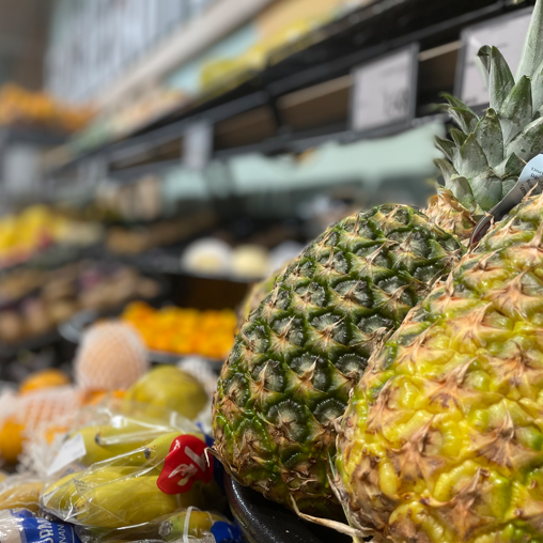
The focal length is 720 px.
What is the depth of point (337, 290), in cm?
40.3
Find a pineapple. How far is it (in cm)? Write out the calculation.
Pixel: (320, 348)
Opposite edges: (241, 479), (405, 207)
Size in pixels = sqrt((405 - 241)^2 + (479 - 207)^2) = 318 px
True size: about 17.6 cm
Distance = focal length * true size / size in pixels = 720 * 17.6 / 318 = 39.8 cm
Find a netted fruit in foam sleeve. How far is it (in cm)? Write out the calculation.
Pixel: (110, 357)
Opposite edges: (75, 378), (141, 339)
Size in pixels = sqrt((141 - 75)^2 + (378 - 339)^2) = 77 px
True size: about 8.7 cm
Distance = focal length * true size / size in pixels = 720 * 8.7 / 77 = 81.4 cm
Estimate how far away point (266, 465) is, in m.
0.40
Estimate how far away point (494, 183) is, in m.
0.42
